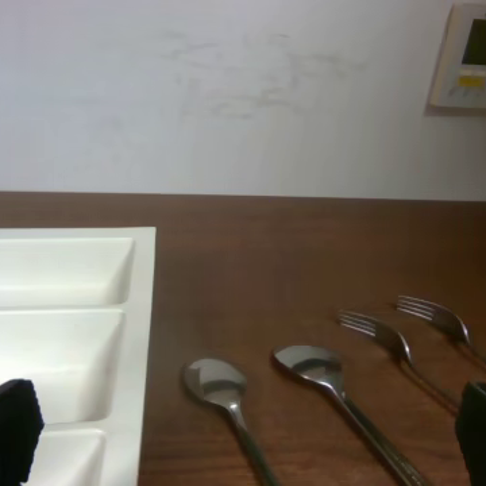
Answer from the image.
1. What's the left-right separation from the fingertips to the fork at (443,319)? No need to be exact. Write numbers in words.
right by one hundred eighty-two millimetres
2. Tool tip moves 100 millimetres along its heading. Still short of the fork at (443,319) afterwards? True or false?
true
